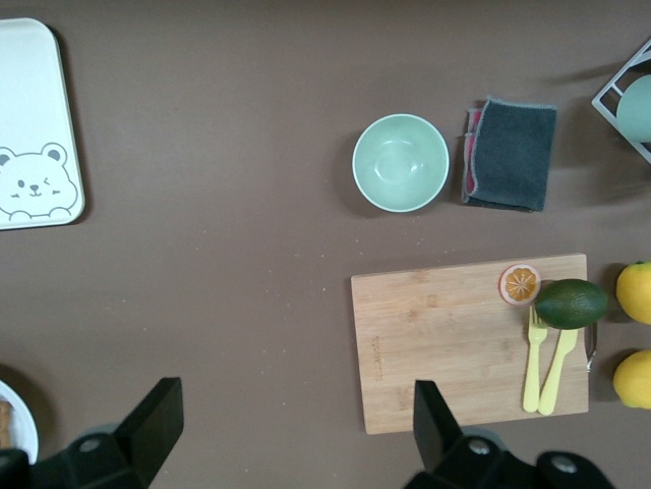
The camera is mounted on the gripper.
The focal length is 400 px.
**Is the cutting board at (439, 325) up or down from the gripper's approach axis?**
It's down.

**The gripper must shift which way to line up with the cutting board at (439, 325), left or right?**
From what I can see, right.

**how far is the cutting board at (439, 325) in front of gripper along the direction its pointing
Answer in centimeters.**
38.2 cm in the pointing direction.

